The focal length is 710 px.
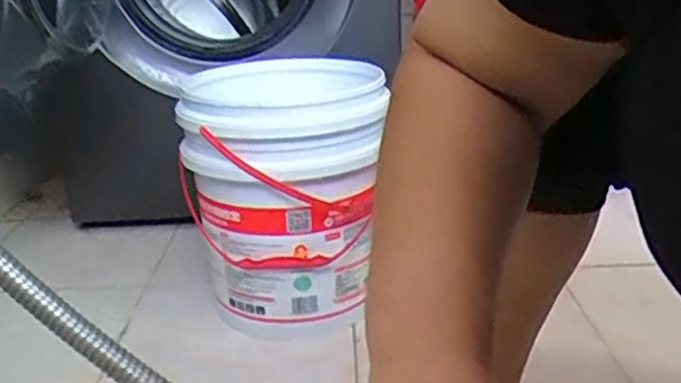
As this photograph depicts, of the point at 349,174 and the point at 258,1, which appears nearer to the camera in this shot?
the point at 349,174

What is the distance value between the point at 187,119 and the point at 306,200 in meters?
0.167

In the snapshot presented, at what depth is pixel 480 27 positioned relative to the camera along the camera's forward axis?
35.9 centimetres

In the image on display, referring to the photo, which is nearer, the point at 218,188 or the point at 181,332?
the point at 218,188

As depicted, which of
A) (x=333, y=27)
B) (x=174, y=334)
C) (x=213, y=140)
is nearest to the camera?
(x=213, y=140)

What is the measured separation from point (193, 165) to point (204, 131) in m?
0.065

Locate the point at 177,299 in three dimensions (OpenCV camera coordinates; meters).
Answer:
(-0.225, 0.149, 0.985)

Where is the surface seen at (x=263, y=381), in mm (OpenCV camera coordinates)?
(-89, 220, 826)

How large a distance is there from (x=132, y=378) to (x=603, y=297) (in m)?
0.829

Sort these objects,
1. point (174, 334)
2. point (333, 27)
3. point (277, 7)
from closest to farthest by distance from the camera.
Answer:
point (174, 334)
point (333, 27)
point (277, 7)

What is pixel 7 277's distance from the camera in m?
0.313

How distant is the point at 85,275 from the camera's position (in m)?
1.090

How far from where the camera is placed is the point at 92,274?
43.03 inches

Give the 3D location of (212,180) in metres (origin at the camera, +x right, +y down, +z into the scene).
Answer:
(-0.151, -0.013, 0.842)

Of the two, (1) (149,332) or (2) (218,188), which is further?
(1) (149,332)

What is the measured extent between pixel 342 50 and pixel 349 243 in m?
0.384

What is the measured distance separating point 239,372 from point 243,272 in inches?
4.68

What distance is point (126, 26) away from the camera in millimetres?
1125

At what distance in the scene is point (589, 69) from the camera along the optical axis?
0.373 meters

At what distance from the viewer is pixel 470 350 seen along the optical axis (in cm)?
29.1

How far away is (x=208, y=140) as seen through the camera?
80.8 centimetres

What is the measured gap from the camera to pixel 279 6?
153.0 cm

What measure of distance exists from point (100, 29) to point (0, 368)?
459mm
